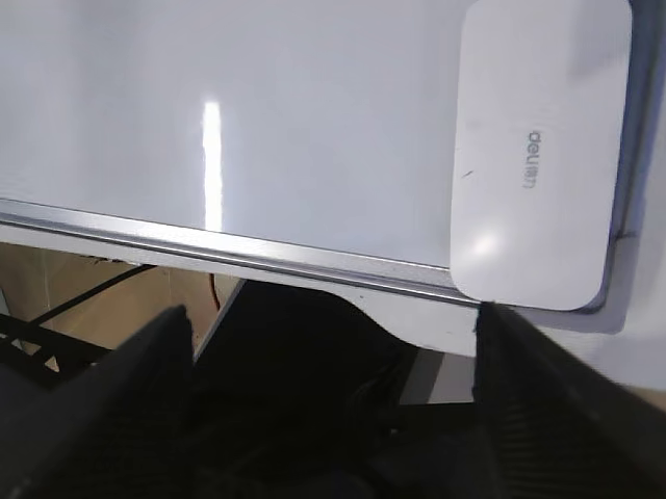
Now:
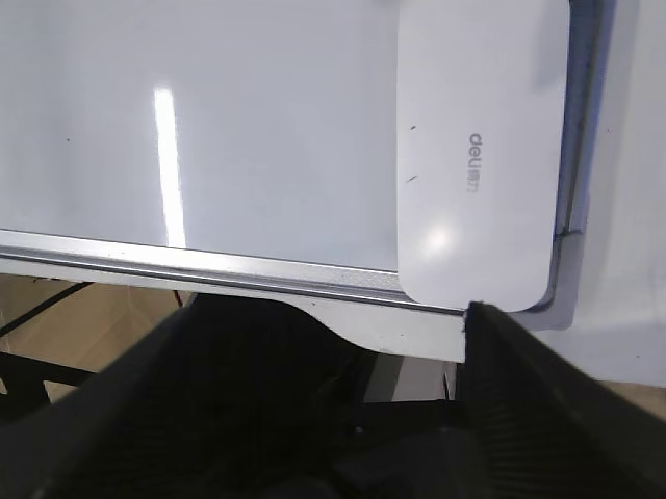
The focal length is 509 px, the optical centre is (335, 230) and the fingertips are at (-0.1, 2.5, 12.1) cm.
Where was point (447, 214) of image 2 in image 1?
[501, 212]
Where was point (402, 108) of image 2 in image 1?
[462, 103]
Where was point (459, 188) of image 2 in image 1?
[515, 185]
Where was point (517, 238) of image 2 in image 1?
[571, 237]
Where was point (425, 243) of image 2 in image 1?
[476, 241]
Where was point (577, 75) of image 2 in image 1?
[637, 80]
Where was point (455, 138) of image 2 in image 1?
[513, 135]
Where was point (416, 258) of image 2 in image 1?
[469, 255]
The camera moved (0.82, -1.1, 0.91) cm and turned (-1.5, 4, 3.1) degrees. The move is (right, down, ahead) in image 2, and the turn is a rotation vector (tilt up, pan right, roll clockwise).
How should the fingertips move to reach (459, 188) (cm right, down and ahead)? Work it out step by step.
Match in image 1: (515, 185)
Lens distortion: small
Corrected for the turn = (515, 185) rotated by (1.5, -4, -3.1) degrees = (473, 164)
Parallax in y = 164 - 188 = -24 px
Pixels from centre = 164 - 230 = -66 px
Depth = (focal length * move down - pixels from centre * move ahead) / parallax = (509 * (-1.1) - (-66) * 0.91) / (-24) = (-559.9 - (-60.06)) / (-24) = -499.84 / (-24) = 20.8 cm
Right of the camera = (x - centre x) * depth / focal length = (459 - 335) * 20.8 / 509 = 5.1 cm
Down from the camera = (y - centre y) * depth / focal length = (188 - 230) * 20.8 / 509 = -1.7 cm
Offset = (right, down, depth) - fingertips = (5.1, -1.7, 20.8) - (-0.1, 2.5, 12.1) = (5.2, -4.2, 8.7) cm
Between the fingers? no
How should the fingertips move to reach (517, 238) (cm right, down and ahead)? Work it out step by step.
Match in image 1: (571, 237)
Lens distortion: small
Corrected for the turn = (571, 237) rotated by (1.5, -4, -3.1) degrees = (529, 212)
Parallax in y = 212 - 238 = -26 px
Pixels from centre = 212 - 230 = -18 px
Depth = (focal length * move down - pixels from centre * move ahead) / parallax = (509 * (-1.1) - (-18) * 0.91) / (-26) = (-559.9 - (-16.38)) / (-26) = -543.52 / (-26) = 20.9 cm
Right of the camera = (x - centre x) * depth / focal length = (517 - 335) * 20.9 / 509 = 7.5 cm
Down from the camera = (y - centre y) * depth / focal length = (238 - 230) * 20.9 / 509 = 0.3 cm
Offset = (right, down, depth) - fingertips = (7.5, 0.3, 20.9) - (-0.1, 2.5, 12.1) = (7.6, -2.2, 8.8) cm
Between the fingers? no
